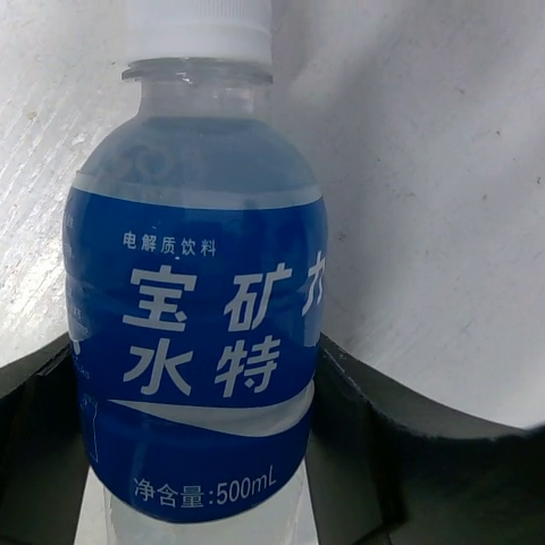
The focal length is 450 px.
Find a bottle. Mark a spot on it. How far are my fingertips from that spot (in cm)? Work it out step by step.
Where the fingertips would meet: pixel (202, 328), depth ≈ 14.9 cm
Bottle: pixel (194, 232), depth ≈ 7.8 cm
Ahead = object depth − fingertip depth = 7.8 − 14.9 = -7.1 cm
Right of the fingertips ≈ 0.2 cm
Down from the fingertips ≈ -2.5 cm
Distance = √(ahead² + right² + down²) = √((-7.1)² + 0.2² + (-2.5)²) = 7.5 cm
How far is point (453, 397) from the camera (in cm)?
15.9
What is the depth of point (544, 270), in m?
0.14
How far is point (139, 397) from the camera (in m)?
0.09
